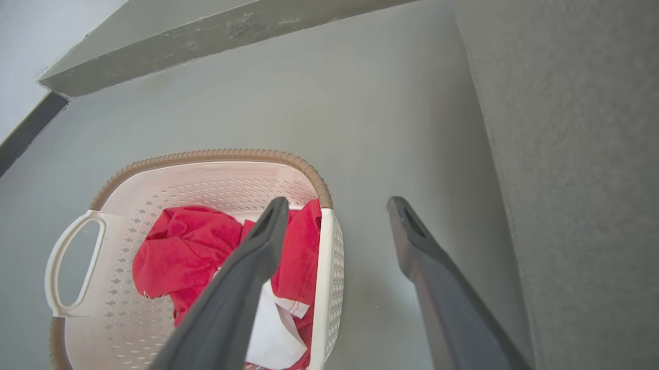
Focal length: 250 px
[request] I need to know: is the surface at (194, 53) nearer the camera than the surface at (374, 237) is? True or false?
[reply] false
[request] distance from camera to the surface at (553, 42)? Roughly is fine.
[reply] Maybe 126 mm.
[request] What's the 3D distance the surface at (374, 237) to the surface at (441, 149)? Roughly is fine.
[reply] About 152 mm.
[request] How far is the surface at (441, 149) from where the picture was taken? Roughly is fine.
[reply] 345 mm.
[request] please estimate depth for the surface at (159, 250)
Roughly is fine.
[reply] It's about 287 mm away.
[request] Work out how far the surface at (323, 165) is from the camera's viewpoint. Roughly is fine.
[reply] It's about 390 mm away.
